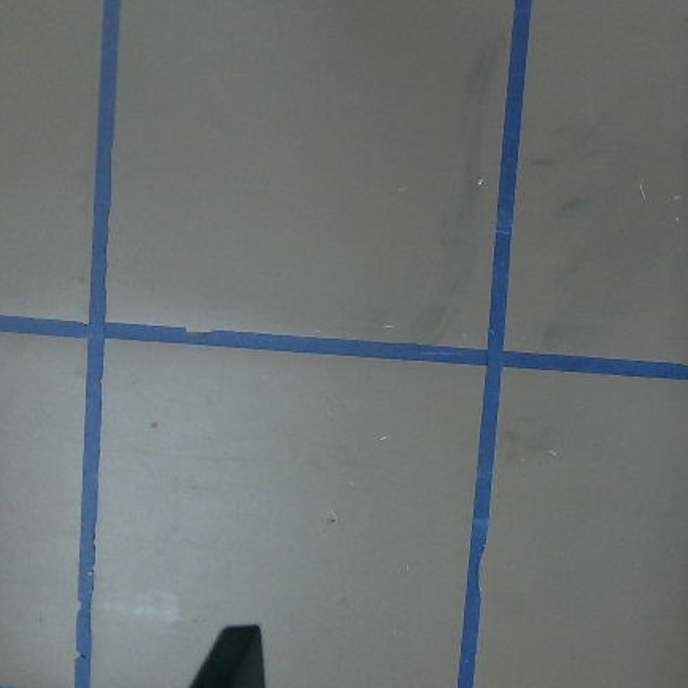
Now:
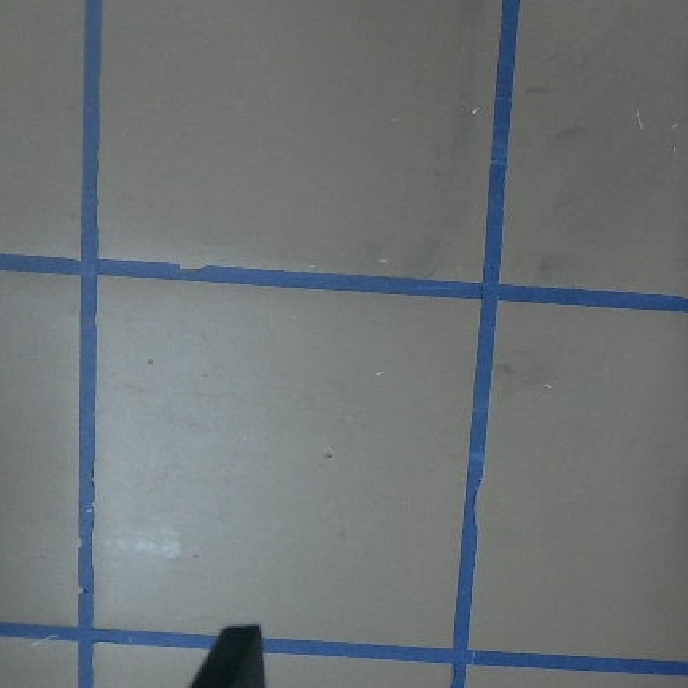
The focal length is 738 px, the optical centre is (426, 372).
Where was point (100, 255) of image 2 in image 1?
[108, 318]
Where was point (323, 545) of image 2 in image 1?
[324, 612]
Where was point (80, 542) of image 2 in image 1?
[79, 606]
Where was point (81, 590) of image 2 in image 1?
[79, 654]
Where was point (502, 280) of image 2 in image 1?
[507, 347]
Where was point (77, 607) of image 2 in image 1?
[73, 672]
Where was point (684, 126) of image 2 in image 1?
[686, 198]
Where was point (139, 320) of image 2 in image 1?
[144, 383]
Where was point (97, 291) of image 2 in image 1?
[104, 354]
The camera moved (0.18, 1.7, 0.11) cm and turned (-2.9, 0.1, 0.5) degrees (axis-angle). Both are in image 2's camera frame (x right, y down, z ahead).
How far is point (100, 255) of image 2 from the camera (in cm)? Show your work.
Match in image 1: (108, 318)
Lens distortion: small
With the camera's turn undone = (108, 318) rotated by (2.9, -0.1, -0.5) degrees = (104, 283)
Parallax in y = 283 − 255 = 28 px
Pixels from centre = 283 − 372 = -89 px
Depth = (focal length × move down − pixels from centre × move ahead) / parallax = (738 × 1.7 − (-89) × 0.11) / 28 = (1254.6 − (-9.79)) / 28 = 1264.39 / 28 = 45.2 cm
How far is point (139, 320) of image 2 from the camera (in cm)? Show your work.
Match in image 1: (144, 383)
Lens distortion: small
With the camera's turn undone = (144, 383) rotated by (2.9, -0.1, -0.5) degrees = (142, 348)
Parallax in y = 348 − 320 = 28 px
Pixels from centre = 348 − 372 = -24 px
Depth = (focal length × move down − pixels from centre × move ahead) / parallax = (738 × 1.7 − (-24) × 0.11) / 28 = (1254.6 − (-2.64)) / 28 = 1257.24 / 28 = 44.9 cm
